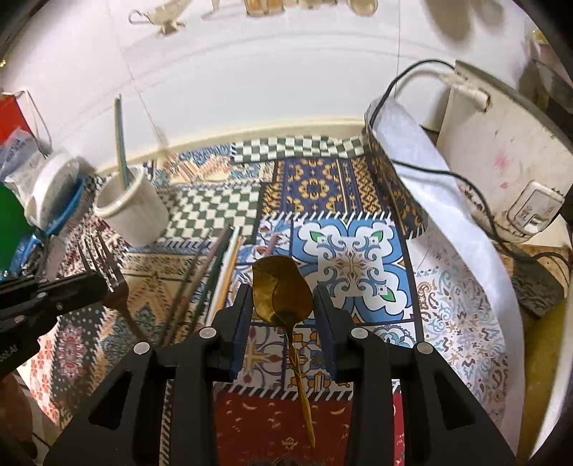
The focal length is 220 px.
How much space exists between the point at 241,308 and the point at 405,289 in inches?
7.29

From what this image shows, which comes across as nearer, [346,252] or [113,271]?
[346,252]

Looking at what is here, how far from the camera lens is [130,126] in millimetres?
319

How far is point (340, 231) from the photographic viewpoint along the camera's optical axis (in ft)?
0.826

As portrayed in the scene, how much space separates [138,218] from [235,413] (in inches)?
9.79

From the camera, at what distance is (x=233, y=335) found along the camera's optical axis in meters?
0.075

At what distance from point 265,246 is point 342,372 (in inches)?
7.68

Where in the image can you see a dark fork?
[114, 286]

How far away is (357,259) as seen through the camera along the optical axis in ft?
0.749

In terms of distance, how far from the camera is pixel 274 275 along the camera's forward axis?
4.38 inches

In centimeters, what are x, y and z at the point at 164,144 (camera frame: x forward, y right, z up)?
(36.3, -22.7, 18.0)

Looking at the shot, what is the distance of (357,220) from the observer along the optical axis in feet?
0.846

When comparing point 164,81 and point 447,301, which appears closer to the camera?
point 447,301

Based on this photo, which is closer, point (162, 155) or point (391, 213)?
point (391, 213)

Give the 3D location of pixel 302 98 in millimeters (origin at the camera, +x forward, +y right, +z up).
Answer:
(301, 35, 220)

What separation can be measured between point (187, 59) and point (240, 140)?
0.174m

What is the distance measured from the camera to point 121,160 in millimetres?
236

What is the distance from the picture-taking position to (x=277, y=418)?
14.8cm

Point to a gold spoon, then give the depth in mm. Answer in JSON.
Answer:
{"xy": [283, 297], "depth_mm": 110}
